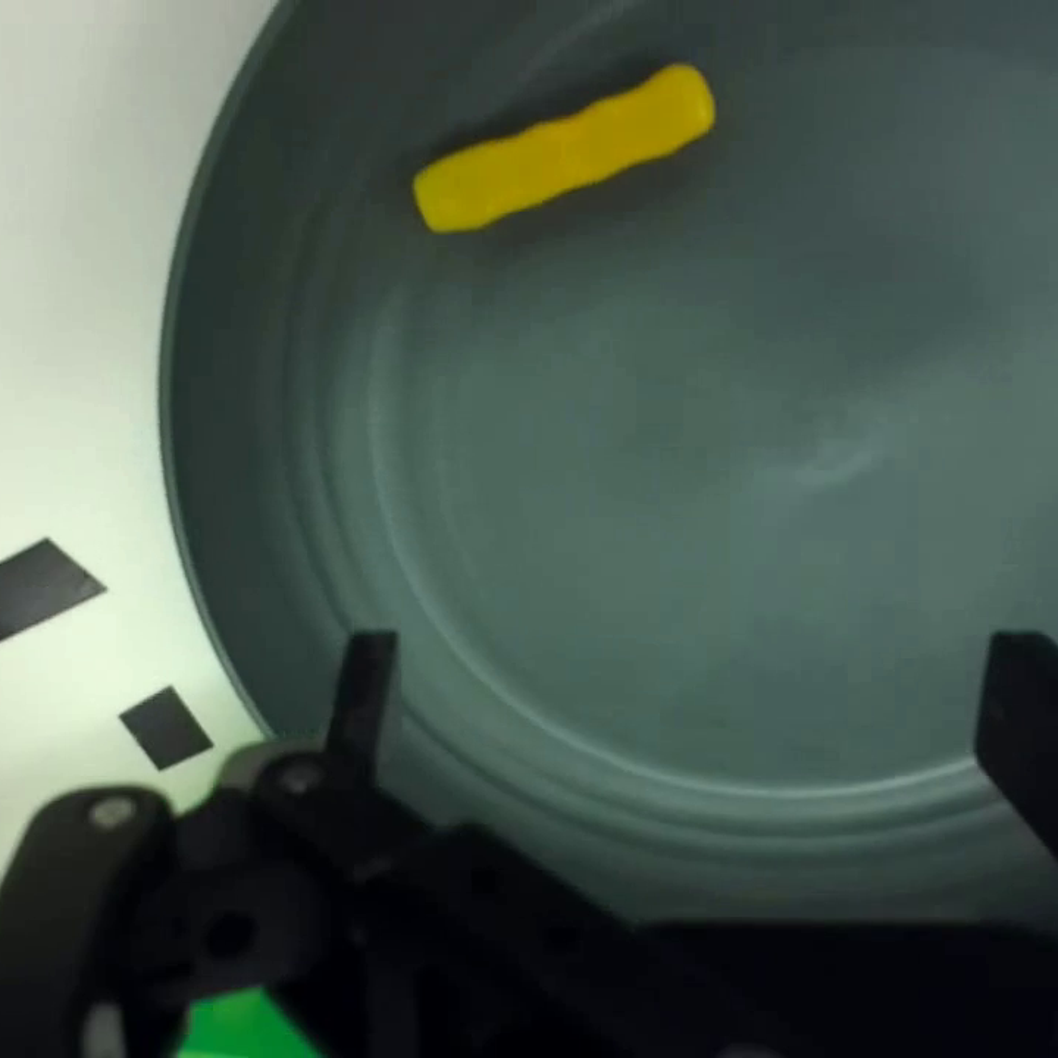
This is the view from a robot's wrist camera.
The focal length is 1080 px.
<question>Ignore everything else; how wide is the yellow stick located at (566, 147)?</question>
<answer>Around 12 millimeters.</answer>
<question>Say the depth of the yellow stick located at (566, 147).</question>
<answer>Around 189 millimeters.</answer>
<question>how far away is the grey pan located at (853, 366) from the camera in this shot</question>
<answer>Around 215 millimeters.</answer>
